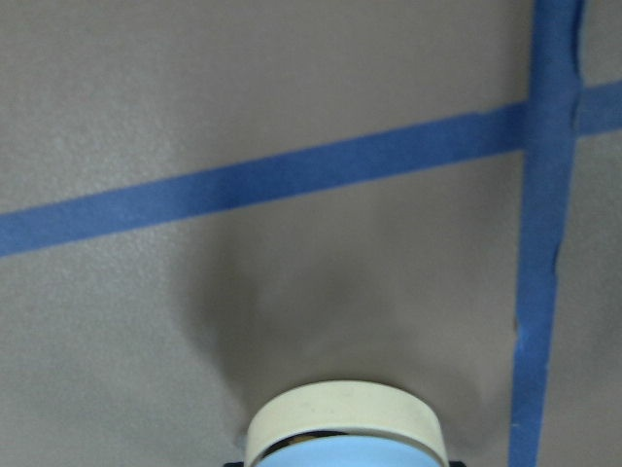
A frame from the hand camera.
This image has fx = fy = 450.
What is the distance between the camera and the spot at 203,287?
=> I'd say 0.131m.
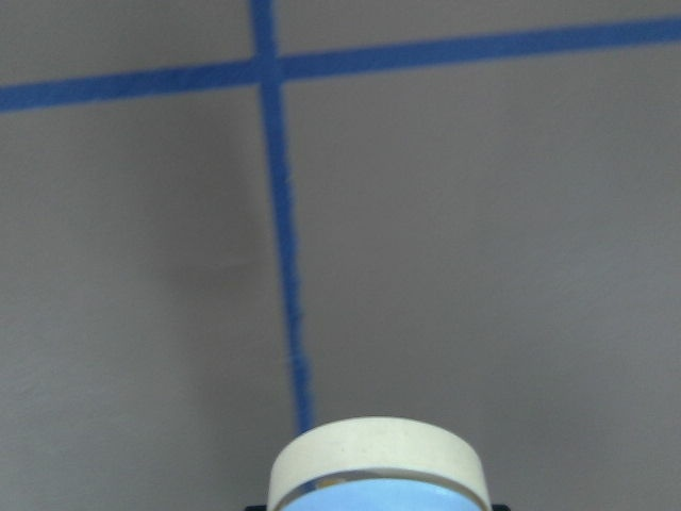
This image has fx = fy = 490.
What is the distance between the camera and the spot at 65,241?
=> I'd say 0.231m.
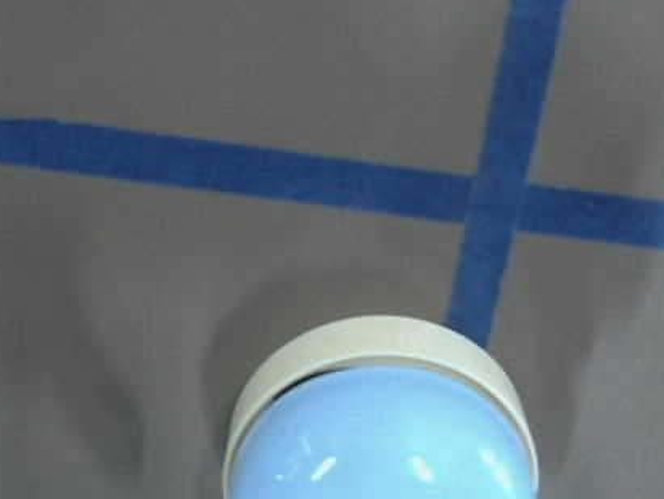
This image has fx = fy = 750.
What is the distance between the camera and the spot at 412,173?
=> I'd say 0.143m.
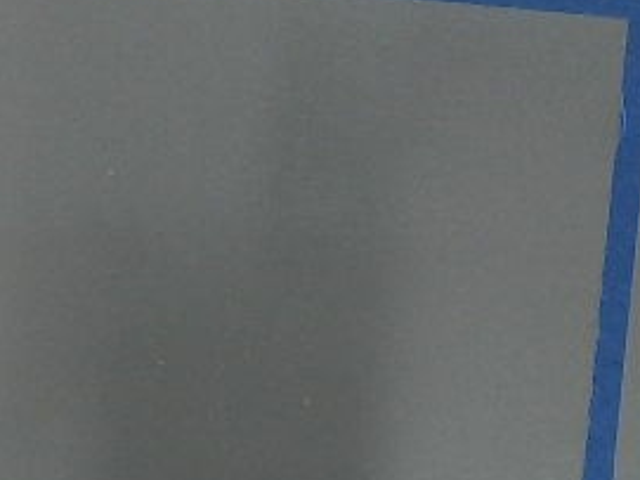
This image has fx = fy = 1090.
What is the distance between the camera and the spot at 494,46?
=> I'd say 0.367m.
